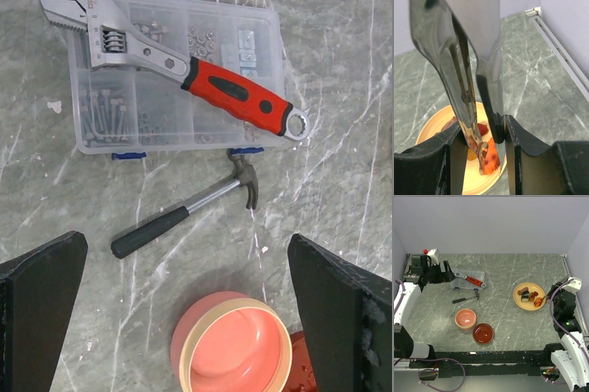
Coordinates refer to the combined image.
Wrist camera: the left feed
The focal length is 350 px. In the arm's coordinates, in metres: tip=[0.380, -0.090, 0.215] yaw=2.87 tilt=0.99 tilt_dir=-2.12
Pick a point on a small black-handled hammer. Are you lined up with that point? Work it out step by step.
Small black-handled hammer: at (181, 215)
Spot straight below the gripper: (112, 224)
Gap right in the picture: about 0.064 m
Gap up in the picture: about 0.008 m
Picture right, in the arm's axes = (cos(yaw), sin(yaw)) = (cos(2.87), sin(2.87)) = (-0.963, 0.268)
Picture up, in the arm's axes = (-sin(yaw), cos(yaw)) = (-0.268, -0.963)
Move = gap right * picture right + gap up * picture up = 0.064 * (-0.963, 0.268) + 0.008 * (-0.268, -0.963) = (-0.064, 0.009) m
New position = tip + move = (0.380, -0.090) + (-0.064, 0.009) = (0.316, -0.081) m
Length of the move = sqrt((-0.064)^2 + 0.009^2) = 0.065 m
Lined up (within 0.02 m)? 0.065 >= 0.02, so no
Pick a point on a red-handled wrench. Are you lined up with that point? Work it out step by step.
Red-handled wrench: at (231, 85)
Spot straight below the gripper: (112, 224)
Gap right in the picture: about 0.090 m
Gap up in the picture: about 0.124 m
Picture right, in the arm's axes = (cos(yaw), sin(yaw)) = (cos(2.87), sin(2.87)) = (-0.963, 0.268)
Picture up, in the arm's axes = (-sin(yaw), cos(yaw)) = (-0.268, -0.963)
Move = gap right * picture right + gap up * picture up = 0.090 * (-0.963, 0.268) + 0.124 * (-0.268, -0.963) = (-0.120, -0.095) m
New position = tip + move = (0.380, -0.090) + (-0.120, -0.095) = (0.260, -0.185) m
Length of the move = sqrt((-0.120)^2 + (-0.095)^2) = 0.153 m
Lined up (within 0.02 m)? 0.153 >= 0.02, so no
